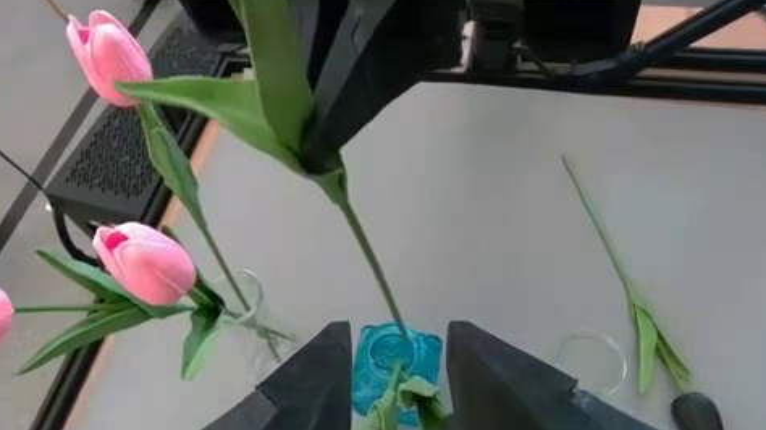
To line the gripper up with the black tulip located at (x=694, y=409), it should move 10.7 in right and 8.1 in down.
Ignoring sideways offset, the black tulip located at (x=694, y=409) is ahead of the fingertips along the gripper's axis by 10.5 in.
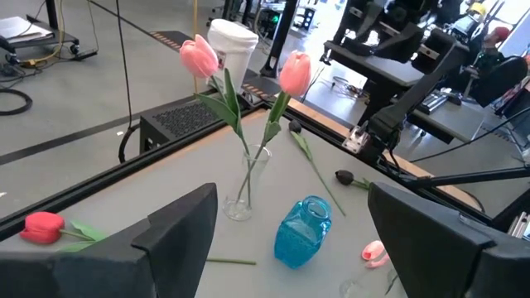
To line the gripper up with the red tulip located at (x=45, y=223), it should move 12.3 in left and 6.2 in down.
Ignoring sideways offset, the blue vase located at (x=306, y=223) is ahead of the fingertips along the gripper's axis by 9.3 in.
